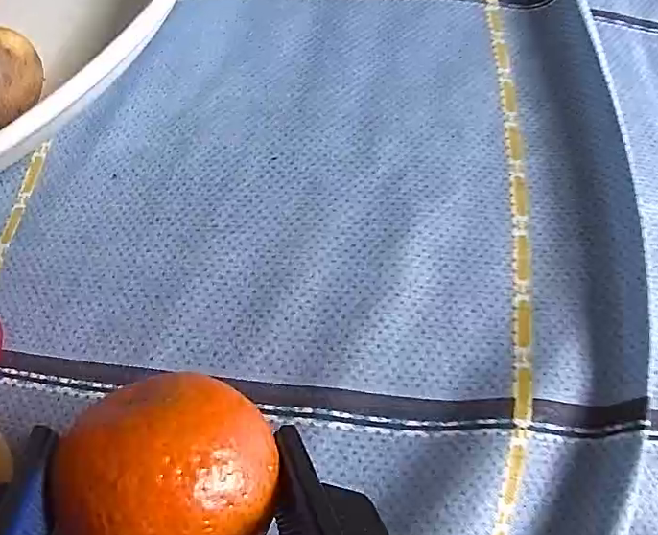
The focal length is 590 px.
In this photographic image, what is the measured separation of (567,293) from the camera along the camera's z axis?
156 mm

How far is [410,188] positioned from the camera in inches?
6.81

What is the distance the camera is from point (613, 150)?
0.170 m

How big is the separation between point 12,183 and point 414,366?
14.1 cm

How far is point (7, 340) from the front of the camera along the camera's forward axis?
151mm

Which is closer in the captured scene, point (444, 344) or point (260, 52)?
point (444, 344)

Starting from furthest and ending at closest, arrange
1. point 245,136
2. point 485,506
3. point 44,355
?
1. point 245,136
2. point 44,355
3. point 485,506

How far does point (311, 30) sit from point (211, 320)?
11.8cm

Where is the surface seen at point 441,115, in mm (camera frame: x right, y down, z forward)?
(38, -49, 186)

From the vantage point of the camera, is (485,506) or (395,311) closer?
(485,506)

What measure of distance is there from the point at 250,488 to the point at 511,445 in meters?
0.070

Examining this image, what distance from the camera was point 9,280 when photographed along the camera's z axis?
160 millimetres

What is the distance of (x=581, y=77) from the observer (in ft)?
0.616

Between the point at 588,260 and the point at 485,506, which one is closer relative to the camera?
the point at 485,506

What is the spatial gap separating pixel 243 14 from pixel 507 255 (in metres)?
0.133

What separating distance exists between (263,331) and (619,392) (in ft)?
0.315

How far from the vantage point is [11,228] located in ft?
0.553

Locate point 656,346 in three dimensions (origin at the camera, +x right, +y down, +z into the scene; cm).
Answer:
(8.8, 1.9, 13.7)

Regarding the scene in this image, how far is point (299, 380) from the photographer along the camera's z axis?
146mm

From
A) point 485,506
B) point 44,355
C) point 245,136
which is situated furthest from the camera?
point 245,136

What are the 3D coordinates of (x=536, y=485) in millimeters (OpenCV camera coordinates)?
(53, 51, 131)

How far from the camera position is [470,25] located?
208mm

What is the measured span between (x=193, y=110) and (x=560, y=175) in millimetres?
121
